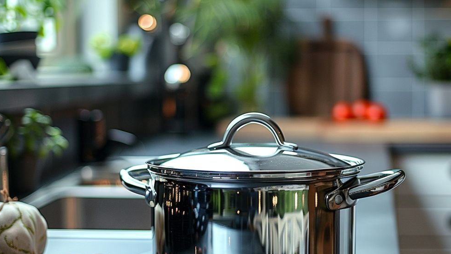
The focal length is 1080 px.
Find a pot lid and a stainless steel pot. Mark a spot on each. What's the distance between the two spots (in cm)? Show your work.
Pot lid: at (255, 157), depth ≈ 118.2 cm
Stainless steel pot: at (255, 219), depth ≈ 115.6 cm
Difference across the image ≈ 6.7 cm
Depth difference = 118.2 − 115.6 = 2.6 cm
Distance = √(difference across the image² + depth difference²) = √(6.7² + 2.6²) = 7.2 cm
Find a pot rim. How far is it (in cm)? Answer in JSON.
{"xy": [253, 175], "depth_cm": 114.9}
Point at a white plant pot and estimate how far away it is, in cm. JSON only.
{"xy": [447, 99], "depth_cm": 352.3}
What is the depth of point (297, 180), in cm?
116.4
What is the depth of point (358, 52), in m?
3.727
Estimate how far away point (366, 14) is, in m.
3.687
